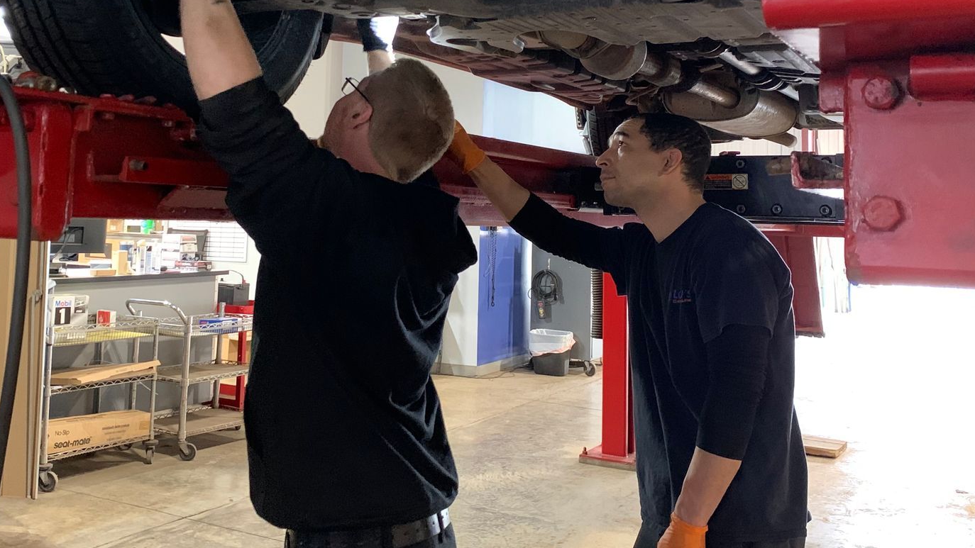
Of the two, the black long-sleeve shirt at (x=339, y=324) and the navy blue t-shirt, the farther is the navy blue t-shirt.
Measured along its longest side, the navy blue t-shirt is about 0.7m.
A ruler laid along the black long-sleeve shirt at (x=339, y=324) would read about 0.8m.
